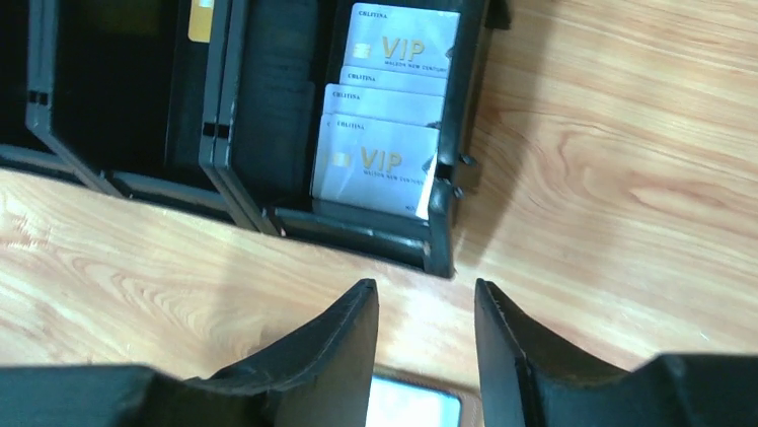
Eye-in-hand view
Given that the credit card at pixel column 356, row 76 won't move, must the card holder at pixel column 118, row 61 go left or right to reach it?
right
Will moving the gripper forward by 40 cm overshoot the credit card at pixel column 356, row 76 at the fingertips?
Yes.
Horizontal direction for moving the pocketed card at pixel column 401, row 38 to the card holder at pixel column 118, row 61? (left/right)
left
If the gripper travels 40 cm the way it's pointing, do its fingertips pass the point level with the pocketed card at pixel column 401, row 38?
Yes.
